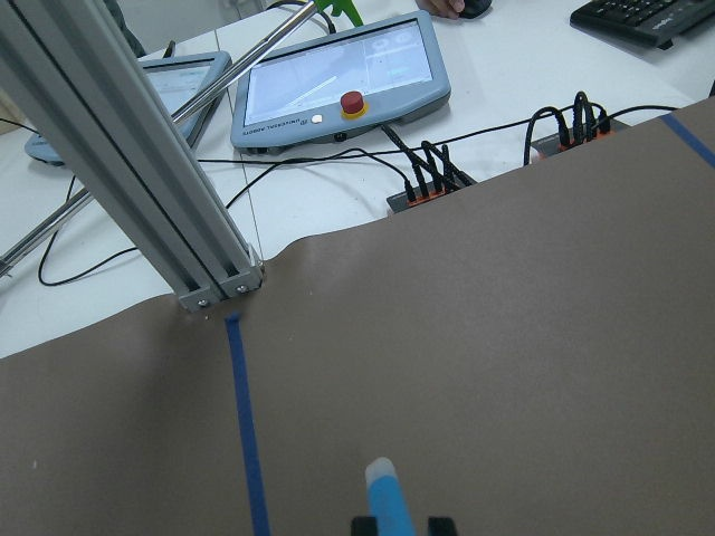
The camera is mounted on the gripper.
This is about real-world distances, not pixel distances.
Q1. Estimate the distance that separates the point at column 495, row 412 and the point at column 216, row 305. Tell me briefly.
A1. Straight line: 23 cm.

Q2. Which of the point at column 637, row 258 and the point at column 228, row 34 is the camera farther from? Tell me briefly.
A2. I'd go with the point at column 228, row 34.

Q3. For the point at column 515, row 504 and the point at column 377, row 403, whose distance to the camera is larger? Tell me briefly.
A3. The point at column 377, row 403 is more distant.

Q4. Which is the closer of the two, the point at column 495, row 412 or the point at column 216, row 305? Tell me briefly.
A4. That's the point at column 495, row 412.

